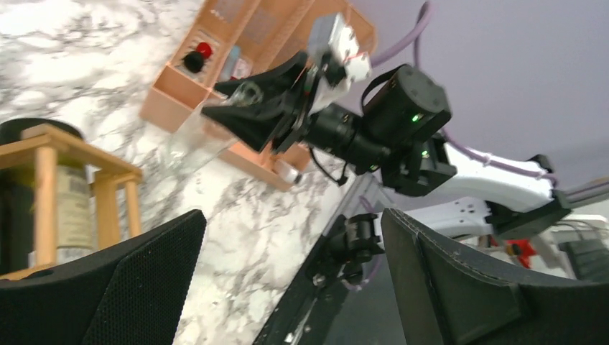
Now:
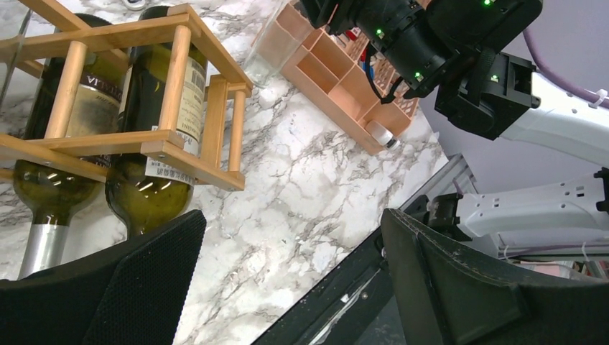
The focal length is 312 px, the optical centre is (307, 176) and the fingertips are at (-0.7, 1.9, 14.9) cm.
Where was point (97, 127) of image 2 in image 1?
out of view
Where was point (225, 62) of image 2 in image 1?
[105, 162]
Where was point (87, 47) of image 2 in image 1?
out of view
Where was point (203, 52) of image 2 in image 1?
[77, 160]
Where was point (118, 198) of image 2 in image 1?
out of view
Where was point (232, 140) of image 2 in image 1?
[130, 228]
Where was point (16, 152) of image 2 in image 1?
out of view
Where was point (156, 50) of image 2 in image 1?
[19, 168]
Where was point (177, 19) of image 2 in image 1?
[35, 141]
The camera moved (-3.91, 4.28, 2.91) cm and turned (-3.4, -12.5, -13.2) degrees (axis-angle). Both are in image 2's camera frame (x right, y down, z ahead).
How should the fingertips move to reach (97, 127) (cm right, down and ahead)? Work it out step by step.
Same point in image 1: out of view, so can't triangulate
Depth ~ 31.1 cm
Right of the camera ~ -21.3 cm
Down from the camera ~ -4.9 cm
From the fingertips = (right, down, depth) - fingertips = (-21.3, -4.9, 31.1) - (-0.7, 1.9, 14.9) = (-20.6, -6.8, 16.2) cm
Would closing now pinch that exact spot? no
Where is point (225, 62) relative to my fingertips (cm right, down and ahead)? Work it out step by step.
Same point in image 1: (105, 162)
Lens distortion: small
Without the rotation = (105, 162) rotated by (3.4, 12.5, 13.2) degrees = (199, 112)
Shift in y = 112 - 62 = 50 px
Pixels from centre = 112 - 176 = -64 px
Depth = (focal length * move down - pixels from centre * move ahead) / shift = (312 * 4.28 - (-64) * 2.91) / 50 = (1335.36 - (-186.24)) / 50 = 1521.6 / 50 = 30.4 cm
Right of the camera ~ -8.1 cm
Down from the camera ~ -11.1 cm
From the fingertips = (right, down, depth) - fingertips = (-8.1, -11.1, 30.4) - (-0.7, 1.9, 14.9) = (-7.4, -13.0, 15.5) cm
Would closing now pinch that exact spot? no
